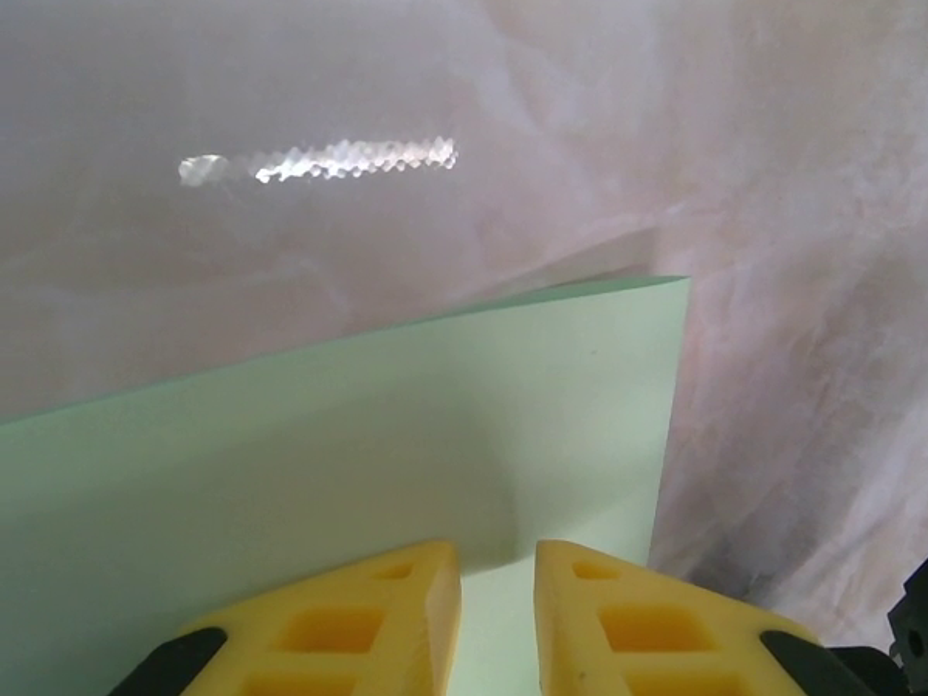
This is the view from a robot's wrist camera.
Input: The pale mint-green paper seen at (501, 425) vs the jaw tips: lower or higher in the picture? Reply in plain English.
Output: The pale mint-green paper seen at (501, 425) is higher in the picture.
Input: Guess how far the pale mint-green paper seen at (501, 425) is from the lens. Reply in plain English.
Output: Depth: 8.7 cm.
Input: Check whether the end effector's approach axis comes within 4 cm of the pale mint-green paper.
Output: Yes.
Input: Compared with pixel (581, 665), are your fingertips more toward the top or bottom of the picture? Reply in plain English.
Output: The fingertips are nearer the top of the picture than pixel (581, 665).
